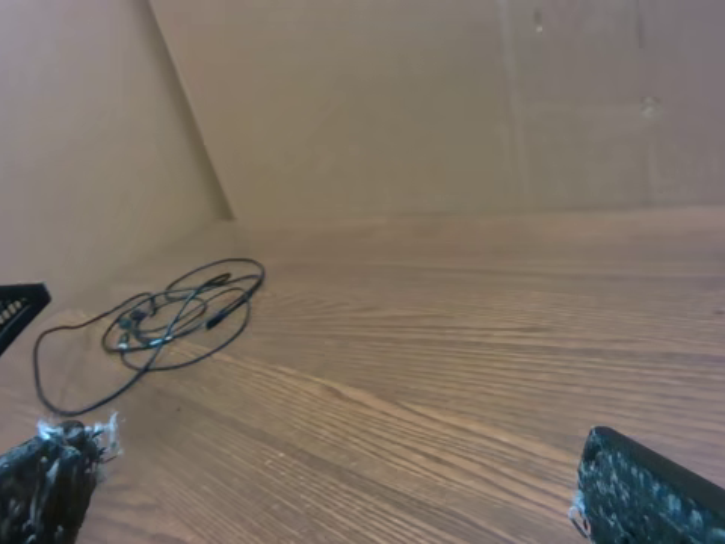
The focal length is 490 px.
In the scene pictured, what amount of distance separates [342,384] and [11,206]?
749 millimetres

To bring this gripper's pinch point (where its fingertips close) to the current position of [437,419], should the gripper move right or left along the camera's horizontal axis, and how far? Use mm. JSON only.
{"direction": "right", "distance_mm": 59}

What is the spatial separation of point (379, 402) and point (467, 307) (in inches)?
5.82

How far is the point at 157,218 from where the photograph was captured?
1038mm

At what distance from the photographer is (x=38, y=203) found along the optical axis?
86.5 centimetres

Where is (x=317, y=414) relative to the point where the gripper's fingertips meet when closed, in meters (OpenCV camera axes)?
(-0.034, 0.085, 0.315)

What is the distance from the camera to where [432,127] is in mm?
686

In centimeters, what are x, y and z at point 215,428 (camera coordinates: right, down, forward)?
(-13.3, 14.0, 43.5)

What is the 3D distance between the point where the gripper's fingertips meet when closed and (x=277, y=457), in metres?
0.31

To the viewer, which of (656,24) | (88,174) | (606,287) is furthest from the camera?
(88,174)

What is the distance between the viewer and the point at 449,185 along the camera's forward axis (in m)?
0.71

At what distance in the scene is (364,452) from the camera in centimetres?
35.7

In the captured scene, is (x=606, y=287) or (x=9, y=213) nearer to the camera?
(x=606, y=287)

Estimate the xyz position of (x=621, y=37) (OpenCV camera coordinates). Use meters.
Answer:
(0.264, -0.240, 0.505)

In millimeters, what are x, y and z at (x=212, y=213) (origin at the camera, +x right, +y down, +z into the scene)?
(-351, -136, 1131)

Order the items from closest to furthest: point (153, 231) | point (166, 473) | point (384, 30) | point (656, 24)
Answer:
point (166, 473), point (656, 24), point (384, 30), point (153, 231)

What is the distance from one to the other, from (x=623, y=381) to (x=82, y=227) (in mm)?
942

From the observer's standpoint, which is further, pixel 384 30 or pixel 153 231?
pixel 153 231

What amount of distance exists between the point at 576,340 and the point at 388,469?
18.5cm

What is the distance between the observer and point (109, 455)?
0.44 meters

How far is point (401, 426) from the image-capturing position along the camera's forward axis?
0.37 m

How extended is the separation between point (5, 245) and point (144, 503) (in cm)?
68.4

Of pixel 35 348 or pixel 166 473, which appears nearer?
pixel 166 473

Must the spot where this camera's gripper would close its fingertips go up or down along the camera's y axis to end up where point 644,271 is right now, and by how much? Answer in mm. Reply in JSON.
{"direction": "up", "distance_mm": 35}

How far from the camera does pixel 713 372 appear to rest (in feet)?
1.09

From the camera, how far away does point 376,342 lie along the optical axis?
19.03 inches

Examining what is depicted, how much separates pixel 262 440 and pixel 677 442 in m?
0.29
